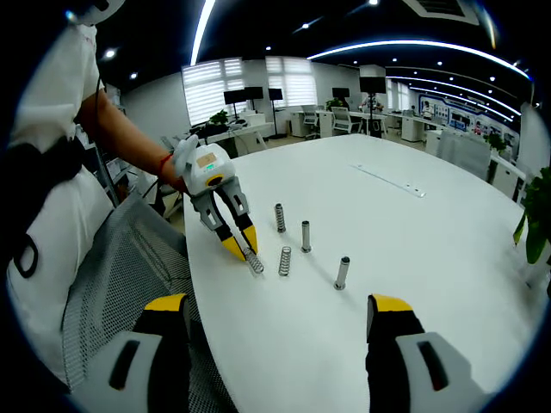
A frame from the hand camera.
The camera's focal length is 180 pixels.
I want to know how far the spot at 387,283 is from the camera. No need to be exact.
It's about 9in away.
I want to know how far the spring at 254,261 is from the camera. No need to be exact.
It's about 11in away.
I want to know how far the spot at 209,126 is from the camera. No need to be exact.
It's about 83in away.
